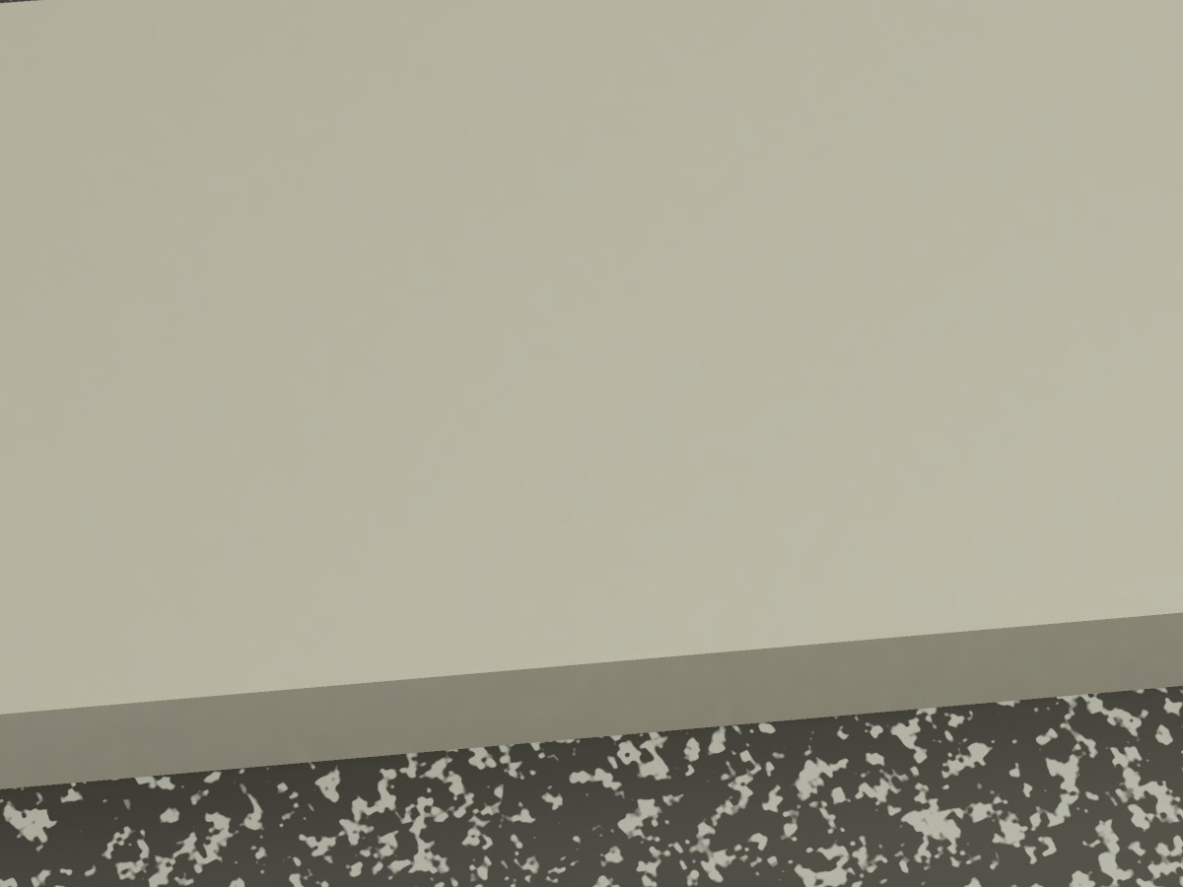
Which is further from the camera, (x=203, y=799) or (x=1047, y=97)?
(x=1047, y=97)

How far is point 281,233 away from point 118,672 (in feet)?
0.31

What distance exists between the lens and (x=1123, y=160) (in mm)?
555

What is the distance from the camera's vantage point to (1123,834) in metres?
0.52

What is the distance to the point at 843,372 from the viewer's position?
53.0cm

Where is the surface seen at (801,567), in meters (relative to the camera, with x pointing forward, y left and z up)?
(0.510, -0.036, -0.021)

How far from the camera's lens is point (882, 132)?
1.830 feet

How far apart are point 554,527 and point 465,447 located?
23 mm

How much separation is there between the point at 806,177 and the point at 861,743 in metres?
0.11

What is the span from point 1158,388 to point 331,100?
16.4 cm

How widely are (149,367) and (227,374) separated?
0.01m

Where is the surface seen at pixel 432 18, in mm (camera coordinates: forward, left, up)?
(571, 31, 82)

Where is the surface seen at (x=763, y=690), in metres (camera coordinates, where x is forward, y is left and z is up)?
(0.517, -0.030, -0.043)

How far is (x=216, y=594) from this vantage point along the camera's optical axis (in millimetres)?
507

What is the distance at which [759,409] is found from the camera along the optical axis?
526mm

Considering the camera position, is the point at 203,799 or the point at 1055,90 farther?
the point at 1055,90

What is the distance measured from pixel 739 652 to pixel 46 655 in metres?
0.12

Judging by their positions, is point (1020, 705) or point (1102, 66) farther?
point (1102, 66)

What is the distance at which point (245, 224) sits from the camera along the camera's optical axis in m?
0.55

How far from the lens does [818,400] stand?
52.7cm

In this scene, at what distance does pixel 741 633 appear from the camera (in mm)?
503
